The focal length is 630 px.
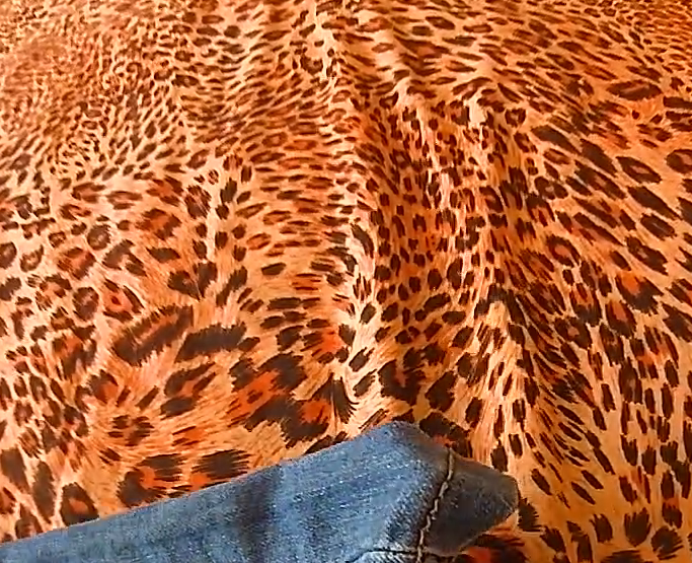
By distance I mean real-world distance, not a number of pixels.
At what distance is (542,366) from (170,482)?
13.3cm

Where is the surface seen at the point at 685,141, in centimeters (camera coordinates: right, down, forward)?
(17.6, -8.5, 29.4)

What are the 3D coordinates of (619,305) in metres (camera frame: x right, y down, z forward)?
(0.104, 0.005, 0.223)

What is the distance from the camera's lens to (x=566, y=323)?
218 millimetres

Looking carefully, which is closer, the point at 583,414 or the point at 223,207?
the point at 583,414

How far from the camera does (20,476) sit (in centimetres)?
20.9

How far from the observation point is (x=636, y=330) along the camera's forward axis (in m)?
0.22

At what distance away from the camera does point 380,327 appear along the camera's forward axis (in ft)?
0.73

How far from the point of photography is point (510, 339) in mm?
212

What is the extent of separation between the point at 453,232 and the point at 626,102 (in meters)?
0.16

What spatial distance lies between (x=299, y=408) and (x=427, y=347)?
0.05 m

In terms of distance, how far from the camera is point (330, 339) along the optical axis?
22.4 centimetres

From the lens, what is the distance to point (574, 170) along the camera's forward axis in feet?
0.91

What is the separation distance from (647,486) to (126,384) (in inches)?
7.58

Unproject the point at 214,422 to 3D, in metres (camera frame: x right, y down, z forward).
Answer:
(-0.046, 0.048, 0.211)

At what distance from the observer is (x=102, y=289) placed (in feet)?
0.86

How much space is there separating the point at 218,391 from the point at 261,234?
0.07m

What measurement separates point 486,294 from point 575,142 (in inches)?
4.62

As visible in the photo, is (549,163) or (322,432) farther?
(549,163)

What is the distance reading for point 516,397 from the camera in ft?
0.65
